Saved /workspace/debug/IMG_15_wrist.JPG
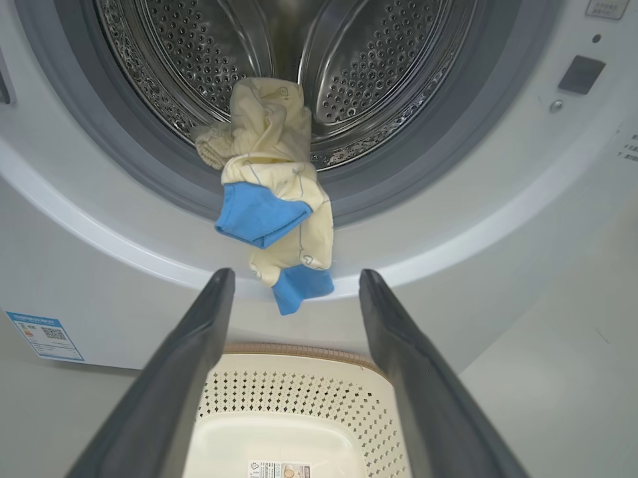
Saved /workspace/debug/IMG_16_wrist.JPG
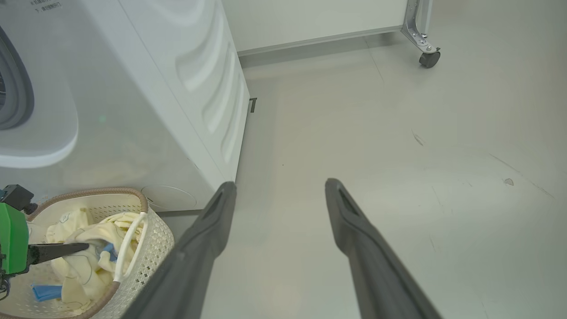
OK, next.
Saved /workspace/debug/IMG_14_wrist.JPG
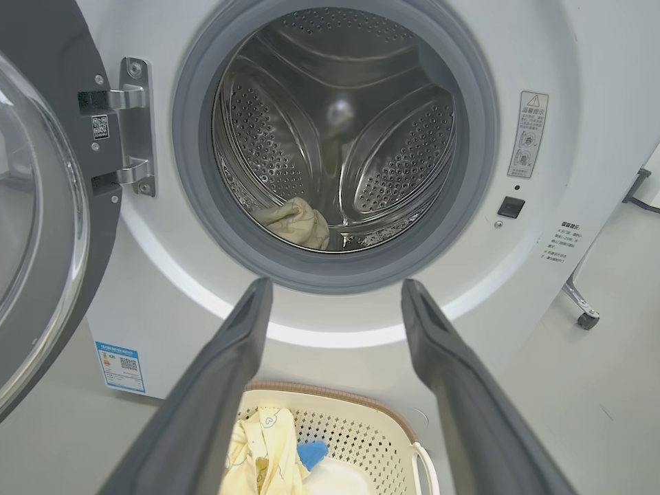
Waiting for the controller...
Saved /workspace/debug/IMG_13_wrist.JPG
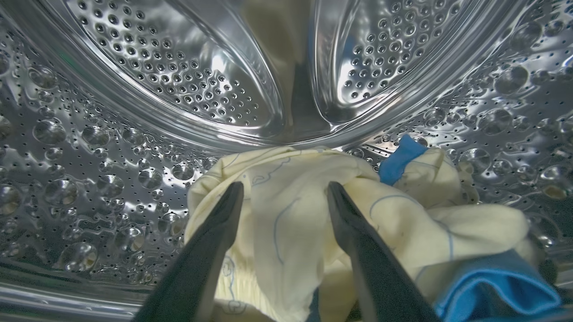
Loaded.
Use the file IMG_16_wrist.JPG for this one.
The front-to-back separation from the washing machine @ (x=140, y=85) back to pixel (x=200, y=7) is 15 cm.
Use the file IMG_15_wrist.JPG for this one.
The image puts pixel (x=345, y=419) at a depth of 45 cm.
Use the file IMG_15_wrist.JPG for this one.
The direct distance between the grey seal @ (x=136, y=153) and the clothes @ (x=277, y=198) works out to 11 cm.
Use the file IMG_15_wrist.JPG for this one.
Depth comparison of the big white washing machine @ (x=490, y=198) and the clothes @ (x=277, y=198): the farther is the big white washing machine.
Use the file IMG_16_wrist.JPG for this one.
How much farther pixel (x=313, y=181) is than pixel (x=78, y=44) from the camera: 31 cm.
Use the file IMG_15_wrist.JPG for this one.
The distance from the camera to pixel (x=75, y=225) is 25 cm.
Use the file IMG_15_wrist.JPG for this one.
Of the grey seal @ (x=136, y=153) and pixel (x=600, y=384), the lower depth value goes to the grey seal @ (x=136, y=153).
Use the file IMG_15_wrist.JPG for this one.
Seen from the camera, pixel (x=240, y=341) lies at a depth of 36 cm.
